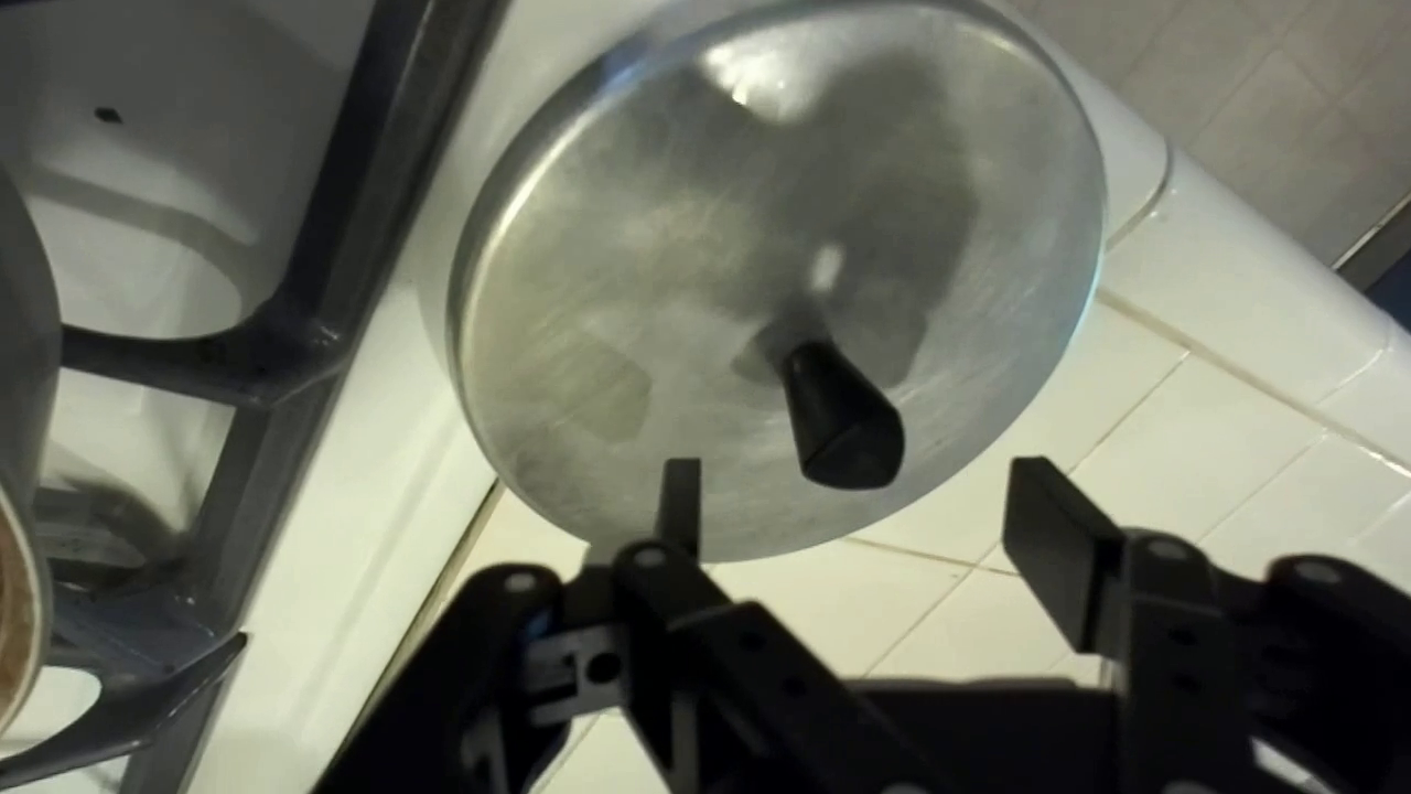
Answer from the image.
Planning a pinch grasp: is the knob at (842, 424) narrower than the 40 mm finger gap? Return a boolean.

true

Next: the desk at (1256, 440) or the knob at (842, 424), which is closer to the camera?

knob

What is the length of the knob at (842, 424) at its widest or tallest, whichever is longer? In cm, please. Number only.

3.5

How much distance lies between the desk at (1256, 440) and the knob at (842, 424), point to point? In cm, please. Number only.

24.5

